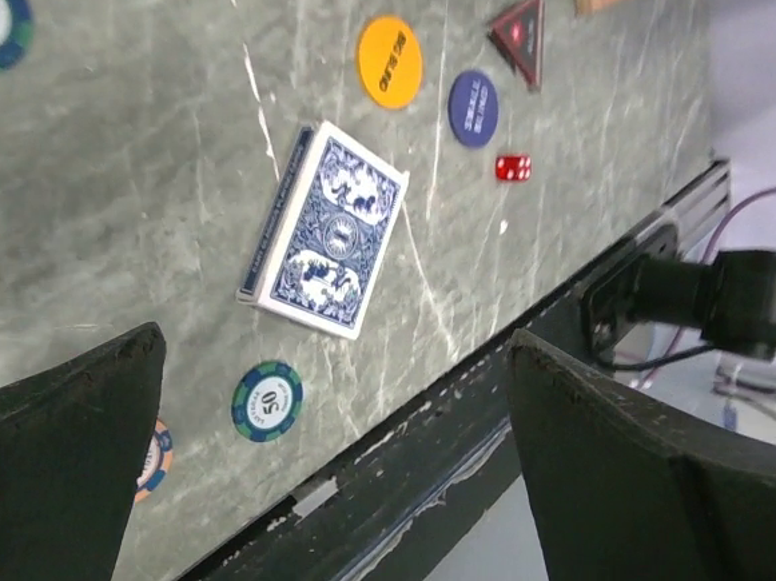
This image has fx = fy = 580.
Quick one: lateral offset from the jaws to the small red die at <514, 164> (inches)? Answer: Around 4.3 in to the right.
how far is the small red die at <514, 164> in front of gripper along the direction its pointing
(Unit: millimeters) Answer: Something like 219 mm.
